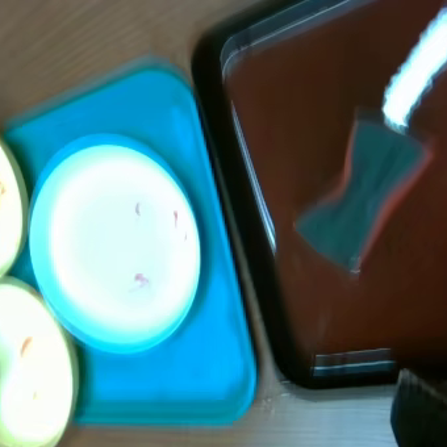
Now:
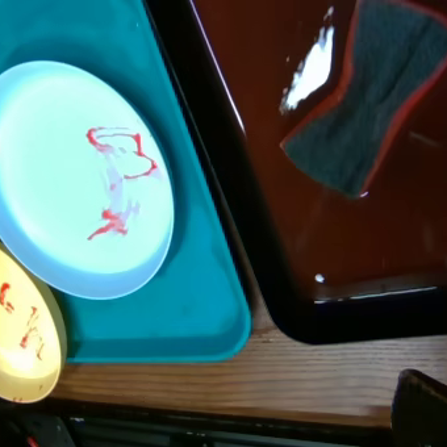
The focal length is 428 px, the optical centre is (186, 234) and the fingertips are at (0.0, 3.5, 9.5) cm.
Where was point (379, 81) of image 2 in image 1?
[369, 182]
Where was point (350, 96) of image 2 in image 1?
[348, 190]
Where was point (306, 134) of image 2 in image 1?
[315, 217]
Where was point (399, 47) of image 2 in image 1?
[382, 158]
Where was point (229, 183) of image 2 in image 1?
[249, 254]
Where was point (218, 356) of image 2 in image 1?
[221, 420]
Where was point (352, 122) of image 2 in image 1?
[349, 210]
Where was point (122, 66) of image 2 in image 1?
[173, 156]
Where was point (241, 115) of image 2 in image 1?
[264, 198]
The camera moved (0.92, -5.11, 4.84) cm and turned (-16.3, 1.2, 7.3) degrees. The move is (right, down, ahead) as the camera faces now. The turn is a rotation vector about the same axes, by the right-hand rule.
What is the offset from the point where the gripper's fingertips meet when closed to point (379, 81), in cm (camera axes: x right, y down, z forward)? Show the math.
Match in image 1: (369, 182)
Lens distortion: small
With the camera's turn undone = (369, 182) rotated by (16.3, -1.2, -7.3) degrees = (357, 27)
Shift in y = 27 - 81 = -54 px
Pixels from centre = 27 - 234 = -207 px
Depth = (focal length * move down - pixels from centre * move ahead) / shift = (428 * (-5.11) - (-207) * 4.84) / (-54) = (-2187.08 - (-1001.88)) / (-54) = -1185.2 / (-54) = 21.9 cm
Right of the camera ≈ 10.0 cm
Down from the camera ≈ -8.0 cm
Offset = (right, down, depth) - fingertips = (10.0, -8.0, 21.9) - (0.0, 3.5, 9.5) = (10.0, -11.5, 12.4) cm
If I closed now, would that point be between the fingertips? no
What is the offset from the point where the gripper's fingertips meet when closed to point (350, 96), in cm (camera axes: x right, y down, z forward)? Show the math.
Match in image 1: (348, 190)
Lens distortion: small
With the camera's turn undone = (348, 190) rotated by (16.3, -1.2, -7.3) degrees = (335, 39)
Shift in y = 39 - 96 = -57 px
Pixels from centre = 39 - 234 = -195 px
Depth = (focal length * move down - pixels from centre * move ahead) / shift = (428 * (-5.11) - (-195) * 4.84) / (-57) = (-2187.08 - (-943.8)) / (-57) = -1243.28 / (-57) = 21.8 cm
Right of the camera = (x - centre x) * depth / focal length = (350 - 186) * 21.8 / 428 = 8.4 cm
Down from the camera = (y - centre y) * depth / focal length = (96 - 234) * 21.8 / 428 = -7.0 cm
Offset = (right, down, depth) - fingertips = (8.4, -7.0, 21.8) - (0.0, 3.5, 9.5) = (8.4, -10.5, 12.3) cm
If I closed now, would that point be between the fingertips? no
